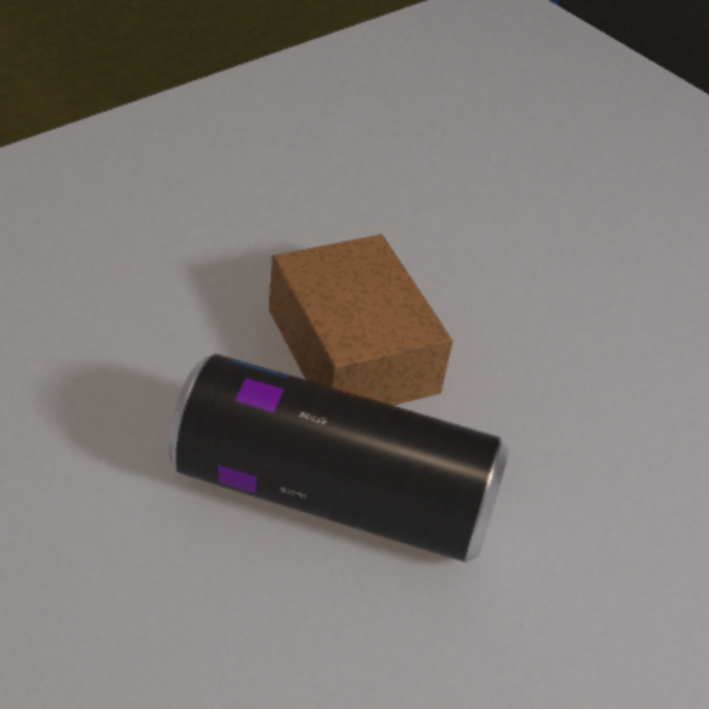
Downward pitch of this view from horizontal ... 45 deg
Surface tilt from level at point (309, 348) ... 90 deg
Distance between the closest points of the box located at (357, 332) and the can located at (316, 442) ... 12 millimeters
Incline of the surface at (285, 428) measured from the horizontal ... 31 deg
